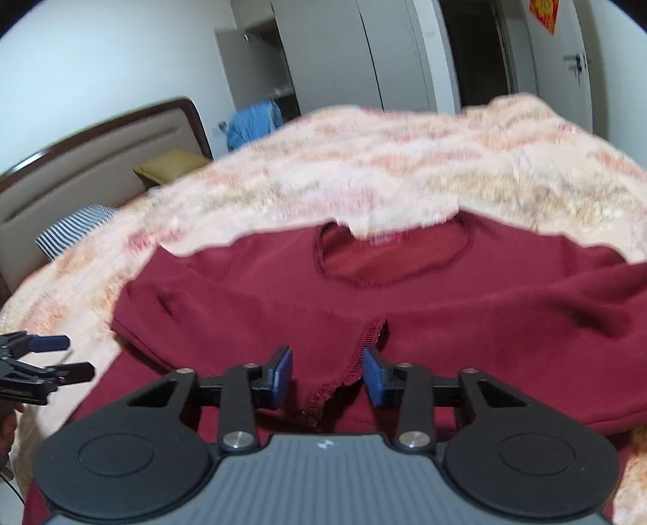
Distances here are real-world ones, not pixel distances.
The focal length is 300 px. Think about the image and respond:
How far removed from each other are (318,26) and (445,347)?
118.56 inches

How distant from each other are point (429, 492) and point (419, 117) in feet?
4.57

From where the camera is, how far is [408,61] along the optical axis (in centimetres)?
200.9

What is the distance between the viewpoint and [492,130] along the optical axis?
0.67 m

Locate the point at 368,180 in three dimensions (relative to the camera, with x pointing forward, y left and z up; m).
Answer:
(0.493, -0.071, 0.170)

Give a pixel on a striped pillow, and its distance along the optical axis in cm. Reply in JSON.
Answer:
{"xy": [77, 230], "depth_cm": 90.2}

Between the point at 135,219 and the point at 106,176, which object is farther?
the point at 106,176

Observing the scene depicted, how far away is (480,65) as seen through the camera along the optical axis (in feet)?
9.17

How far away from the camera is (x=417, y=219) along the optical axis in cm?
33.0

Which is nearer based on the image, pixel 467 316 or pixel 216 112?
pixel 467 316

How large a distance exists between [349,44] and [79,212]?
2.47 meters

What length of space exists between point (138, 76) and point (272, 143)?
1475mm

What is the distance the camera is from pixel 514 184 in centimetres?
35.6

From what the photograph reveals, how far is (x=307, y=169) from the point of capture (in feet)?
2.20

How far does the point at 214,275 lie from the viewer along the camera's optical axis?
32.3 centimetres

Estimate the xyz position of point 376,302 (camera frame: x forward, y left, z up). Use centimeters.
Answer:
(22.6, -3.8, -1.8)

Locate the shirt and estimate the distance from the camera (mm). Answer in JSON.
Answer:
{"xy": [445, 306], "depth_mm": 177}

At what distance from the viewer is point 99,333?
28.2cm

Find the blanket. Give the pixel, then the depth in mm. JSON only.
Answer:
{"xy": [404, 170], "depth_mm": 506}

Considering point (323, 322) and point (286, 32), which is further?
point (286, 32)
